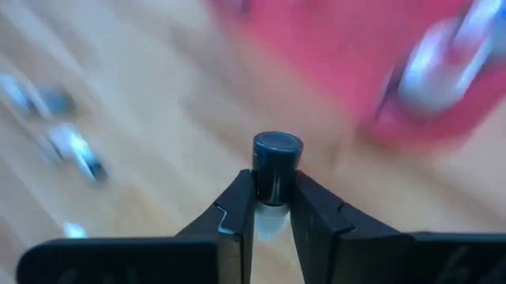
distance camera the dark-capped bottle at [276, 170]
Answer: 9.1 cm
How do I reposition the tool tip sideways and up or down so it's aimed at the dark-capped bottle at [276, 170]?
Answer: left by 0.2 cm, up by 1.4 cm
